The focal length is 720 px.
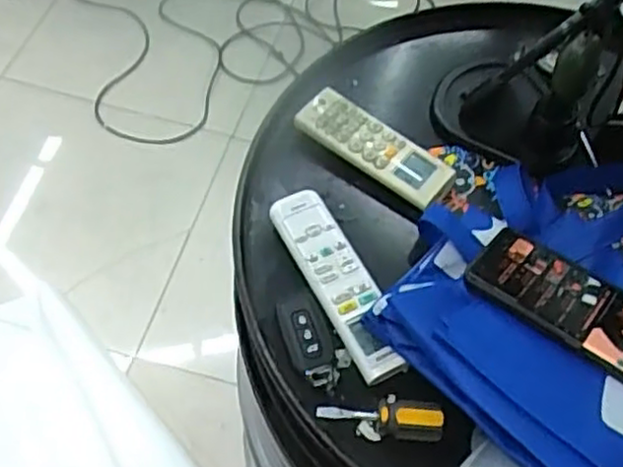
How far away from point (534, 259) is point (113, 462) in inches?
48.44

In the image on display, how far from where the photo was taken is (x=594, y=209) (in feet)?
2.10

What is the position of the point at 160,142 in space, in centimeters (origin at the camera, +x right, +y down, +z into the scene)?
(-37.3, -22.5, 181.0)

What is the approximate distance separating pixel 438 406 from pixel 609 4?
0.33 metres

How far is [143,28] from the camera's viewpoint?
1879 millimetres

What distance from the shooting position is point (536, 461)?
1.533 feet

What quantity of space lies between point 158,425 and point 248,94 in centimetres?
80.7

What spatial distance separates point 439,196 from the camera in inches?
25.15

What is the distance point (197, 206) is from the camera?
1.72m

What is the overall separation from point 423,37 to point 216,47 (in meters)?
1.31

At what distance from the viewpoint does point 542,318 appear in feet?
1.76

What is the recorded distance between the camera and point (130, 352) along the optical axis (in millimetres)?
1544

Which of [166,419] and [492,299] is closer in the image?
[492,299]

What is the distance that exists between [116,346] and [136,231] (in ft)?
0.95

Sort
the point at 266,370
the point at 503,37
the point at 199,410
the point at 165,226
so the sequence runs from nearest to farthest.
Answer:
the point at 266,370 < the point at 503,37 < the point at 199,410 < the point at 165,226

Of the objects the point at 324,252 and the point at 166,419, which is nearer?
the point at 324,252

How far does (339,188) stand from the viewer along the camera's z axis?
658 millimetres

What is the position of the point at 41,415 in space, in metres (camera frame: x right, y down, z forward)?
(-0.579, 0.392, 1.579)

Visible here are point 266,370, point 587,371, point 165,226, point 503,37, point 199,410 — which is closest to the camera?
point 587,371

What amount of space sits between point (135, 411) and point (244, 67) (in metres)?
0.98

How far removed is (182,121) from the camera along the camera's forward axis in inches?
74.55

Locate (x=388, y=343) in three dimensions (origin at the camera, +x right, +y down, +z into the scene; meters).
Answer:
(0.059, 0.083, 0.543)

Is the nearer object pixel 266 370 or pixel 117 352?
pixel 266 370
